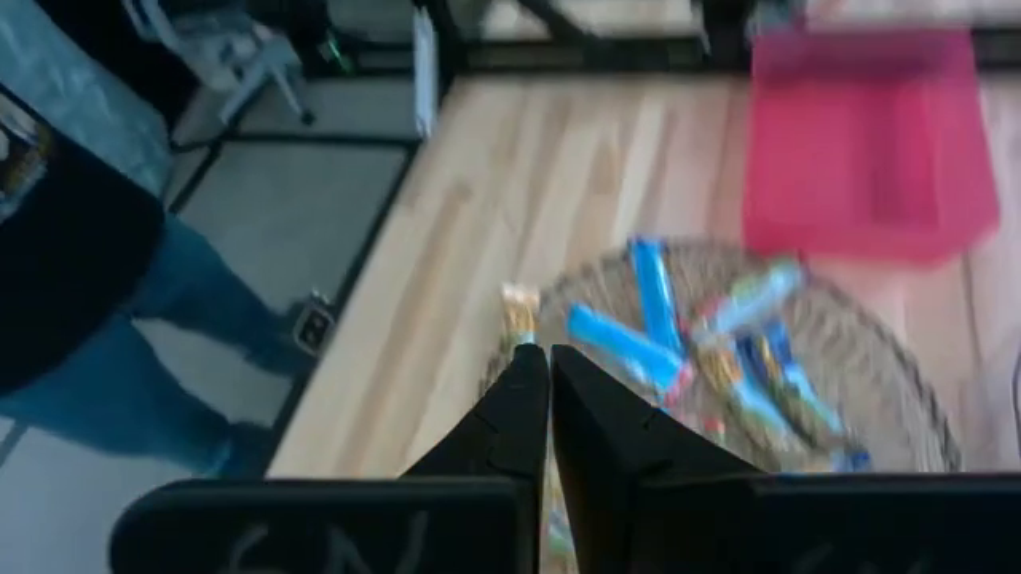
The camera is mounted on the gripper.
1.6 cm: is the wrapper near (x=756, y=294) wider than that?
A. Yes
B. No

A.

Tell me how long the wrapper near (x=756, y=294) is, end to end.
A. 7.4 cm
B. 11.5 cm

B.

